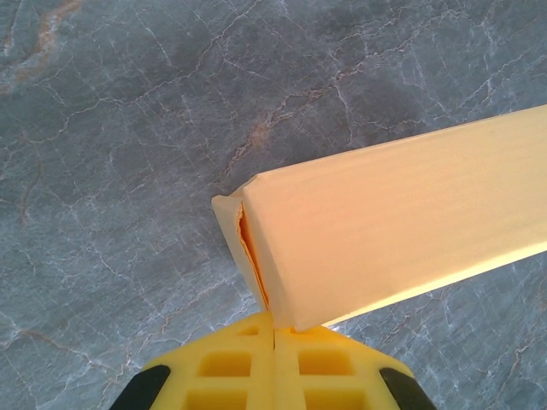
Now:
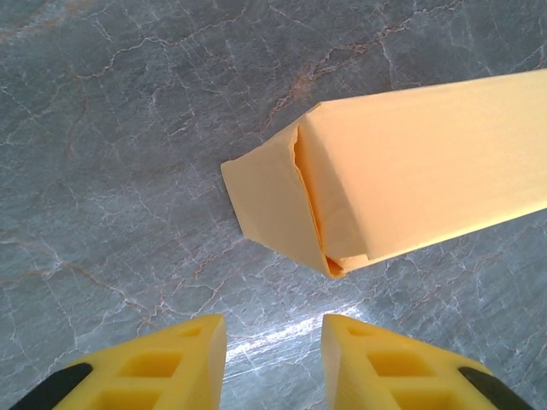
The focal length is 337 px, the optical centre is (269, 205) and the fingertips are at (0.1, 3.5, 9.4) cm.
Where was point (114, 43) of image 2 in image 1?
[67, 107]
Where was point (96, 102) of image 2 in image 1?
[51, 166]
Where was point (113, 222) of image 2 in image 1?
[73, 284]
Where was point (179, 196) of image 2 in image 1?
[142, 252]
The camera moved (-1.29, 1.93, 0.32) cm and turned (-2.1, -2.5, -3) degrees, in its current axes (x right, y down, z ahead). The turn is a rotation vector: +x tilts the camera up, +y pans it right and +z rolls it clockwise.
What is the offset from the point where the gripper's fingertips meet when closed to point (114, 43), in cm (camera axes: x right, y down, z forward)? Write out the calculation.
In image 1: (67, 107)
Lens distortion: small
Corrected for the turn = (67, 107) rotated by (2.1, 2.5, 3) degrees = (90, 86)
Disparity in y = 86 - 43 = 43 px
Pixels from centre = 86 - 205 = -119 px
Depth = (focal length * move down - pixels from centre * move ahead) / disparity = (337 * 1.93 - (-119) * 0.32) / 43 = (650.41 - (-38.08)) / 43 = 688.49 / 43 = 16.0 cm
Right of the camera: about -7.5 cm
Down from the camera: about -7.8 cm
Offset = (right, down, depth) - fingertips = (-7.5, -7.8, 16.0) - (0.1, 3.5, 9.4) = (-7.6, -11.3, 6.6) cm
Between the fingers? no
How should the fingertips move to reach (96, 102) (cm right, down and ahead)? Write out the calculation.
In image 1: (51, 166)
Lens distortion: small
Corrected for the turn = (51, 166) rotated by (2.1, 2.5, 3) degrees = (73, 144)
Disparity in y = 144 - 102 = 42 px
Pixels from centre = 144 - 205 = -61 px
Depth = (focal length * move down - pixels from centre * move ahead) / disparity = (337 * 1.93 - (-61) * 0.32) / 42 = (650.41 - (-19.52)) / 42 = 669.93 / 42 = 16.0 cm
Right of the camera = (x - centre x) * depth / focal length = (96 - 269) * 16.0 / 337 = -8.2 cm
Down from the camera = (y - centre y) * depth / focal length = (102 - 205) * 16.0 / 337 = -4.9 cm
Offset = (right, down, depth) - fingertips = (-8.2, -4.9, 16.0) - (0.1, 3.5, 9.4) = (-8.3, -8.4, 6.6) cm
Between the fingers? no
